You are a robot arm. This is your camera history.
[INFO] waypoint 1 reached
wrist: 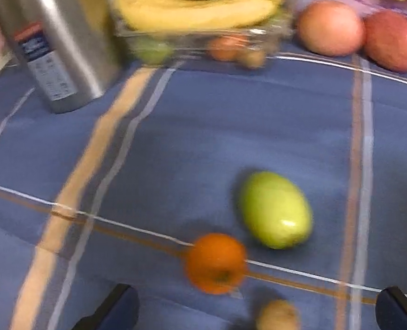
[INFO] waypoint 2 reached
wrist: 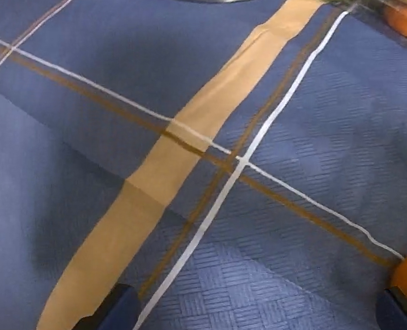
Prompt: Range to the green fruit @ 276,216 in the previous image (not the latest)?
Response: 15.3 cm

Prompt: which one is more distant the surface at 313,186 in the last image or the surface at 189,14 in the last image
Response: The surface at 189,14 in the last image

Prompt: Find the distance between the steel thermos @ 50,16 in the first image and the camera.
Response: 21.8 cm

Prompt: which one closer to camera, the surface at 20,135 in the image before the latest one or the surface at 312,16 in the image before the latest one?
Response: The surface at 312,16 in the image before the latest one

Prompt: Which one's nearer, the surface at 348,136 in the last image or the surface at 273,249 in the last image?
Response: The surface at 273,249 in the last image

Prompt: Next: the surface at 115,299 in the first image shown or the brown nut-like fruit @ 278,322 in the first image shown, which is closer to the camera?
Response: The surface at 115,299 in the first image shown

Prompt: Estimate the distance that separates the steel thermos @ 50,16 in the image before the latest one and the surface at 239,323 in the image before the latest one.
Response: 30.0 cm

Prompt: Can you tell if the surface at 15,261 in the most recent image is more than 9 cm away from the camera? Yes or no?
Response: Yes

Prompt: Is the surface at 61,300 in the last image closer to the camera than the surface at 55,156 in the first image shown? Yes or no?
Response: Yes

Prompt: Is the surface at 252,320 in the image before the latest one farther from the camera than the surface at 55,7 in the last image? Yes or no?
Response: No

